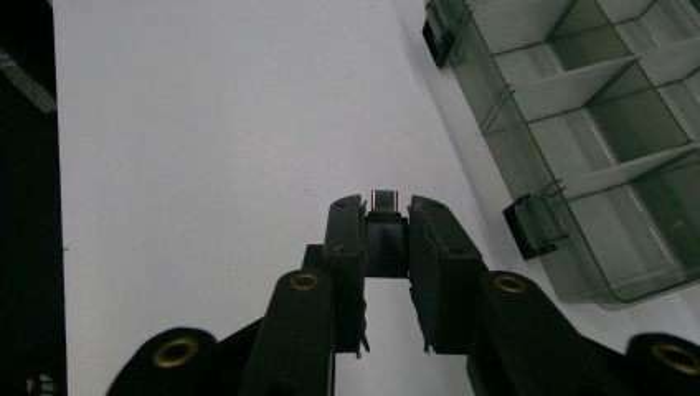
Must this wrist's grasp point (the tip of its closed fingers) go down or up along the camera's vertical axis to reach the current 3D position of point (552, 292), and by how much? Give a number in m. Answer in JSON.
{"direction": "down", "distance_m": 0.040}

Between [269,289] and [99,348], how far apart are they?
8.5 centimetres

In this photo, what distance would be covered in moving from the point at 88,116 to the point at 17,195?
58 millimetres

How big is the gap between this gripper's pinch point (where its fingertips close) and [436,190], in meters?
0.087

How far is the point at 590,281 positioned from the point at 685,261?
0.235 ft

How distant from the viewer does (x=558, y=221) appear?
0.147 metres

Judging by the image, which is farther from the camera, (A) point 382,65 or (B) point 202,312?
(A) point 382,65

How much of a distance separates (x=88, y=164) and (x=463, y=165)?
0.692 ft

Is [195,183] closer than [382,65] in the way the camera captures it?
Yes

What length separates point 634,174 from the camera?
0.552 ft

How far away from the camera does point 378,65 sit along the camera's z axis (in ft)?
0.715

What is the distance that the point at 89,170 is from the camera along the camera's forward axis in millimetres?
202

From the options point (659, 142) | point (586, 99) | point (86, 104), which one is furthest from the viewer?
point (86, 104)

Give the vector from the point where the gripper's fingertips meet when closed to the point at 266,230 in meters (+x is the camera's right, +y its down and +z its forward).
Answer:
(-0.052, 0.010, 0.075)

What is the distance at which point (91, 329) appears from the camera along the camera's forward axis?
17.4 centimetres

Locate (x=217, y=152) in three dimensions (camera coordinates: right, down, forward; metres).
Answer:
(-0.075, -0.026, 0.203)

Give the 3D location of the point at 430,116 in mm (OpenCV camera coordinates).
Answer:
(46, -47, 205)

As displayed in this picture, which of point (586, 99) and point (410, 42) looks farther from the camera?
point (410, 42)

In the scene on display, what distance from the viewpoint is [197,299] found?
0.580 feet

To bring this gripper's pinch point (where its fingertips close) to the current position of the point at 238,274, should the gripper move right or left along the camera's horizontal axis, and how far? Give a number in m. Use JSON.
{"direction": "left", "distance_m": 0.065}

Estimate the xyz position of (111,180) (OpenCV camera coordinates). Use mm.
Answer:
(-133, -10, 200)

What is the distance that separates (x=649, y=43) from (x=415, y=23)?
142mm

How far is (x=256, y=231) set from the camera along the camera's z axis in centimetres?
18.7

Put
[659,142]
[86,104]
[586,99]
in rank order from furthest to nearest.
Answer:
[86,104] > [586,99] > [659,142]

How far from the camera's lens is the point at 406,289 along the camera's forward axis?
0.573 feet

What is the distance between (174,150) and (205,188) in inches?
1.25

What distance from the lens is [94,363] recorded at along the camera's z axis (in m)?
0.169
